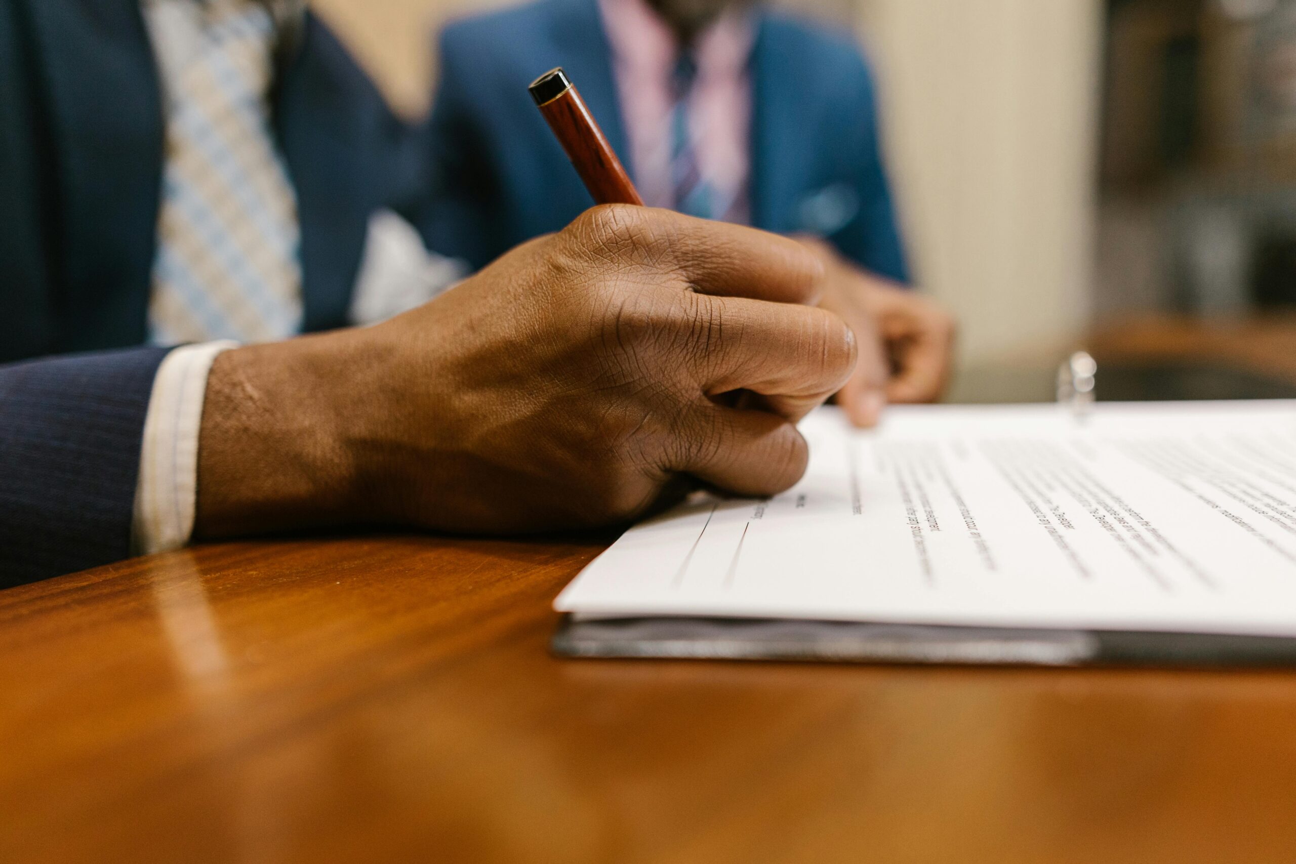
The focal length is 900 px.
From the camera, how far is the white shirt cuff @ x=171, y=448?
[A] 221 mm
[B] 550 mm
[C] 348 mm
A
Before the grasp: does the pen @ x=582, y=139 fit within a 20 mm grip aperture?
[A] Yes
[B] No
A
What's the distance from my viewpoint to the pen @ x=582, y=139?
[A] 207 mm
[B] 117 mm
A
